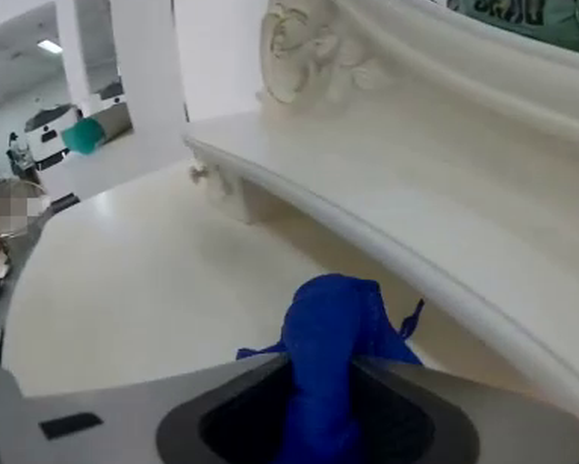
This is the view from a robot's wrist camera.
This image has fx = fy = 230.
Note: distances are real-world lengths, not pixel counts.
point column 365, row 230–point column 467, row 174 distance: 11.7cm
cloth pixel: column 330, row 369
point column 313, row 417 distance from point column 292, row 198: 10.7cm
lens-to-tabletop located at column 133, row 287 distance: 19.5cm
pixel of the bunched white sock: bunched white sock not found
